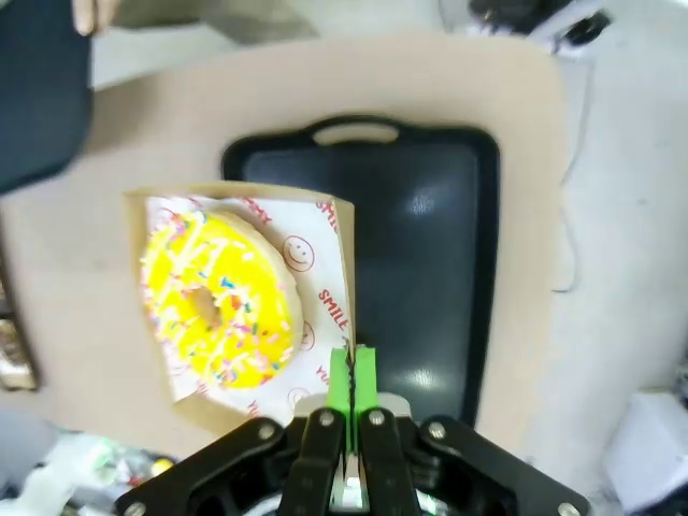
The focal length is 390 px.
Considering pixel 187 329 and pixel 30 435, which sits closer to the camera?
pixel 187 329

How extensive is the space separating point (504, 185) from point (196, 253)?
0.328m

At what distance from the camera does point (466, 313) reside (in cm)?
42.6

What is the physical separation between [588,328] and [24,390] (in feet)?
5.856

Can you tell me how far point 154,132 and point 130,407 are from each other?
440 mm

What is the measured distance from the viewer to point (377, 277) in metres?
0.423

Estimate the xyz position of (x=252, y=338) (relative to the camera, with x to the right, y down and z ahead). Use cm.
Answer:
(-4.1, 3.0, 16.1)

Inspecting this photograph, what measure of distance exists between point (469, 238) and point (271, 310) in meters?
0.295

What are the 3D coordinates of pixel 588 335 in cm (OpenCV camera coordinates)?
(94.5, 27.3, 132.6)

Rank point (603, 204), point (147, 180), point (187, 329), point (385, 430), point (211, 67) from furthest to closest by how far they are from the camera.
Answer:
1. point (603, 204)
2. point (147, 180)
3. point (211, 67)
4. point (187, 329)
5. point (385, 430)

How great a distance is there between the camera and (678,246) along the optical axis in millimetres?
1160

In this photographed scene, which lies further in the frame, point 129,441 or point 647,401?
point 647,401

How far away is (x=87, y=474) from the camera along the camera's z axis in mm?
725

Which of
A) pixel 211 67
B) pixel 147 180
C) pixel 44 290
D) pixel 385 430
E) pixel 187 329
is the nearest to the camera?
pixel 385 430

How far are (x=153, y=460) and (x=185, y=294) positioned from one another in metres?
0.855

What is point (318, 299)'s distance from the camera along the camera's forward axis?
0.533ft

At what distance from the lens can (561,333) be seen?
1.336m

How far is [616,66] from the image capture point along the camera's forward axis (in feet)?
3.274

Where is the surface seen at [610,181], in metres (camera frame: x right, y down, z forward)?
(0.915, -0.301, 1.134)

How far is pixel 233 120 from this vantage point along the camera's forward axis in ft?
1.270

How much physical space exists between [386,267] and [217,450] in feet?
1.118

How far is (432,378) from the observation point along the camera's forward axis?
18.05 inches

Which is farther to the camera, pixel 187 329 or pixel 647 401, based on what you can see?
pixel 647 401
